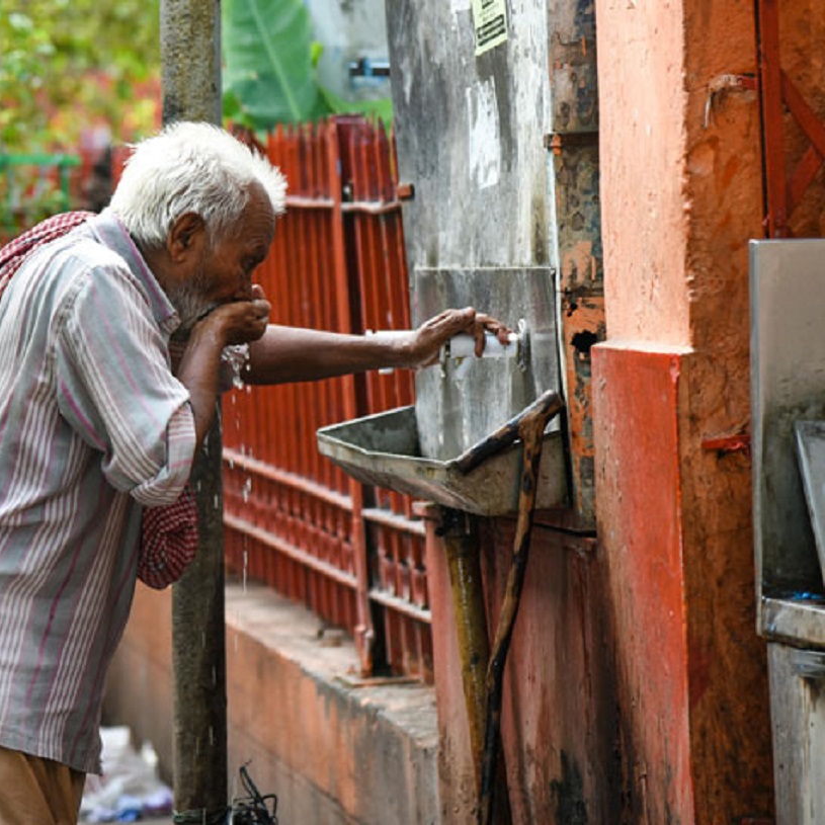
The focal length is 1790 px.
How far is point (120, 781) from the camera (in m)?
5.77
